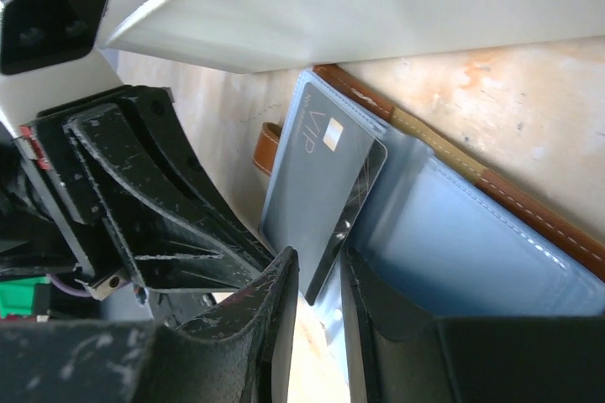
(1) Depth to the tray @ (393, 34), please. A rough figure will do.
Solution: 11 cm
(2) Which way should the end effector shift to line up with the tray @ (393, 34), left or right?
Solution: Right
(3) fingers to the VIP-marked card @ (320, 189) how far
A rough figure will do.
Solution: 3 cm
